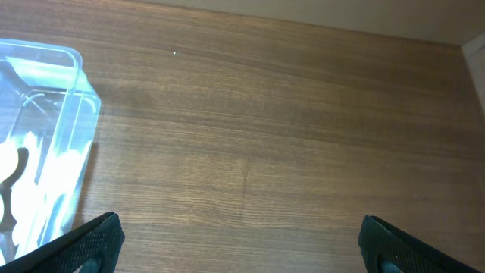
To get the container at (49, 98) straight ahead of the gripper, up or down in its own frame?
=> down
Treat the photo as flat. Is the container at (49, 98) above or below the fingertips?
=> above
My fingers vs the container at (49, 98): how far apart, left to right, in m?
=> 0.286 metres to the left
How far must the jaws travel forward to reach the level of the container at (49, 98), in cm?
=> 27.9 centimetres
